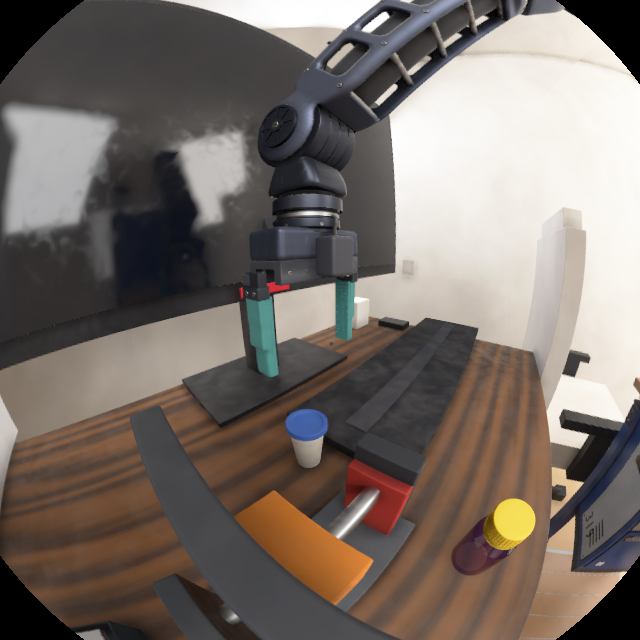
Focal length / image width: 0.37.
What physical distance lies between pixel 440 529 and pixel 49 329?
56.7 centimetres

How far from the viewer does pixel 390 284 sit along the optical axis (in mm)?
1691

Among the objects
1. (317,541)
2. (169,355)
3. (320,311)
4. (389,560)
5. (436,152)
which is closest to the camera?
(317,541)

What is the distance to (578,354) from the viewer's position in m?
0.593

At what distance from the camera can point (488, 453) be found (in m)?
0.261

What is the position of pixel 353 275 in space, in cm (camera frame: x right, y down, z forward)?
(3.9, -5.2, 27.7)

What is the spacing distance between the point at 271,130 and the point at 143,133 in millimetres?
257

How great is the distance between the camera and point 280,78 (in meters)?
0.346

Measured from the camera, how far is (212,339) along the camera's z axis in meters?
1.236

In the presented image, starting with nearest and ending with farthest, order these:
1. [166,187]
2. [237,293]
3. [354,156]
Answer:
[166,187]
[237,293]
[354,156]

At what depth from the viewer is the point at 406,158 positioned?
1.331 metres

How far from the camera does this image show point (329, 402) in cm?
40.3

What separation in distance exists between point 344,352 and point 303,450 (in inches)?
15.63

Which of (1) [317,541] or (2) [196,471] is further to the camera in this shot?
(1) [317,541]

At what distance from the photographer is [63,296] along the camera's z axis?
0.191 m

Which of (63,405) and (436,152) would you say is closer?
(63,405)

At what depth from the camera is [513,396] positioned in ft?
1.241

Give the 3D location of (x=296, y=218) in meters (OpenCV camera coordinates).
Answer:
(-0.021, -0.089, 0.196)

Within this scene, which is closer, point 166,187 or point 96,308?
point 96,308

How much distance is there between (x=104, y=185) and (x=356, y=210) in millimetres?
620

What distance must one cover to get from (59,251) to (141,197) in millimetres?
147

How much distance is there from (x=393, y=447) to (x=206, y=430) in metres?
0.313

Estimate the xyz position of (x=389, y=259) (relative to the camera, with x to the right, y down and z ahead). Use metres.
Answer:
(0.260, -0.227, 0.853)
